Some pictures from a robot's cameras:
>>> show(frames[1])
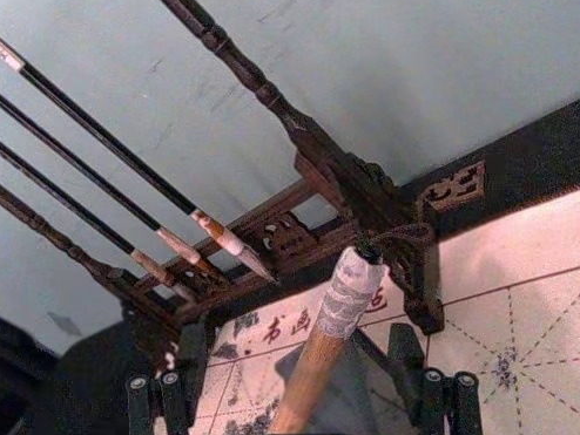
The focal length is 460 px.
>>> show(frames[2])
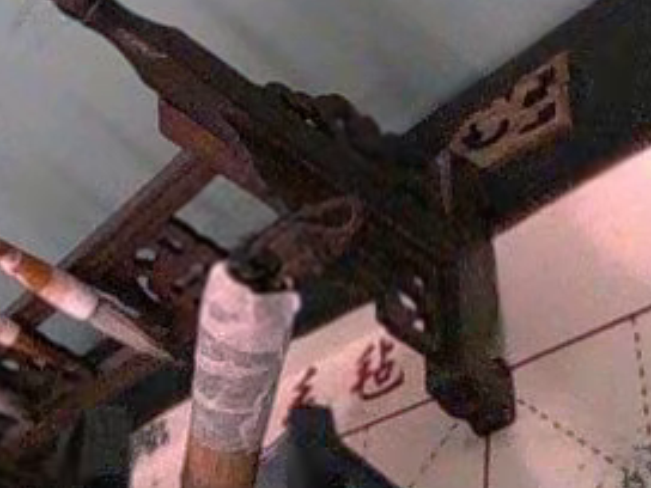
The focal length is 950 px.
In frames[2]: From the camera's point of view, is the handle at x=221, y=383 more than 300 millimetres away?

no

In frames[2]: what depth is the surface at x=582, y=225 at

298 millimetres

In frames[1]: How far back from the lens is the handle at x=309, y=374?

170 millimetres

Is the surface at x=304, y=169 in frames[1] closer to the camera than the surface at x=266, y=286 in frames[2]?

no

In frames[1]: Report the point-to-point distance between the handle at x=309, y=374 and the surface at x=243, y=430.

208 millimetres

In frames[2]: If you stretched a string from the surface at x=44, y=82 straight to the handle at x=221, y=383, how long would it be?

306 millimetres

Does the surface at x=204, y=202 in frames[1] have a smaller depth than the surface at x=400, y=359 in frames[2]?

no

